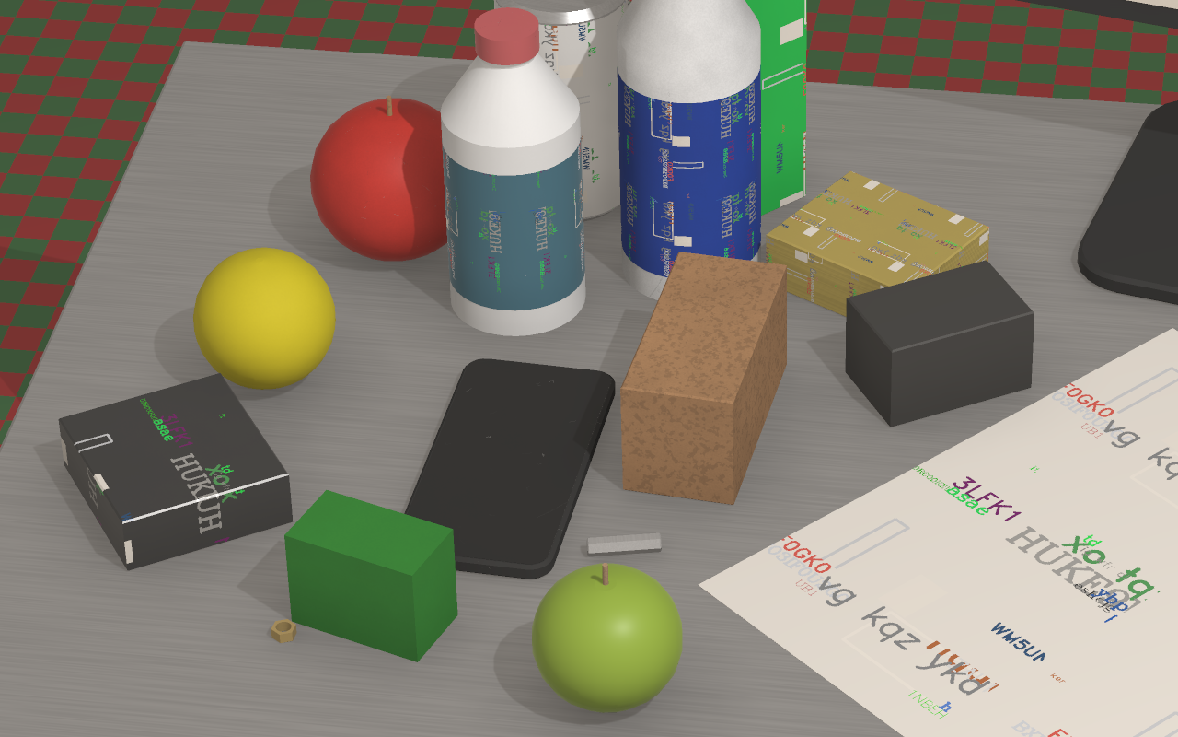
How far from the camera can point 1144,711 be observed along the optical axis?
1.804 m

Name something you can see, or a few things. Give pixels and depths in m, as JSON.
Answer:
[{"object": "nut", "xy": [285, 627], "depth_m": 1.862}, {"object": "box", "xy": [939, 343], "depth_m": 1.954}]

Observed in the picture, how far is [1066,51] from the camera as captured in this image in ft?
13.119

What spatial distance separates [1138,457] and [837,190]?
225 mm

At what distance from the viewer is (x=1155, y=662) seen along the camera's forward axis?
1.830 m

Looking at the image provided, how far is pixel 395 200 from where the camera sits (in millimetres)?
2043

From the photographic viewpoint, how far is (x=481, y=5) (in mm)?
4093

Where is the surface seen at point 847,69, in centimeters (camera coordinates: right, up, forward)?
(24.2, 28.0, 398.2)

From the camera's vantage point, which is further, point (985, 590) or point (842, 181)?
point (842, 181)

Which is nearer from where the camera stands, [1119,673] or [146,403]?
[1119,673]

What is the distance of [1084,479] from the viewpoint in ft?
6.350

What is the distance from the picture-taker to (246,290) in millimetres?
1967

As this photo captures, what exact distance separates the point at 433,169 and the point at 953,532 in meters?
0.324

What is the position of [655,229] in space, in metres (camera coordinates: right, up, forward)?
(0.032, 0.066, 2.035)

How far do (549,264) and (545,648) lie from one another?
28.4 centimetres

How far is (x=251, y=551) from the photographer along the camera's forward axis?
1.909 m

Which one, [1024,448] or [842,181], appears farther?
[842,181]

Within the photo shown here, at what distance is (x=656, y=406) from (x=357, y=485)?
0.147m
